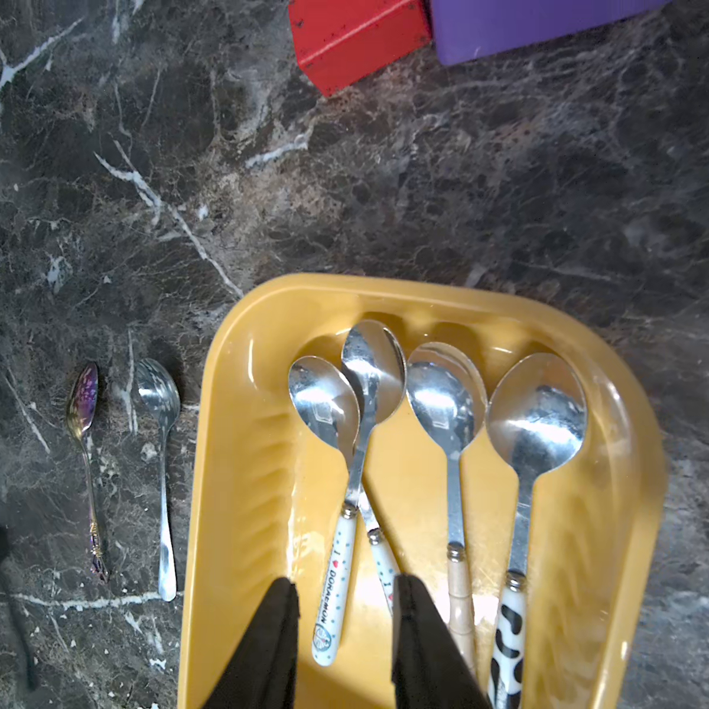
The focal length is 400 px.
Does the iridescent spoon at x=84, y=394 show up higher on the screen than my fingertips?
yes
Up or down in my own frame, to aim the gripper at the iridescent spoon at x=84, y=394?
down
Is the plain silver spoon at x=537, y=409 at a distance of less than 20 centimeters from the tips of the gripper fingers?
yes
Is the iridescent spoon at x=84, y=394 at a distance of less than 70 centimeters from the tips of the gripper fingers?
yes
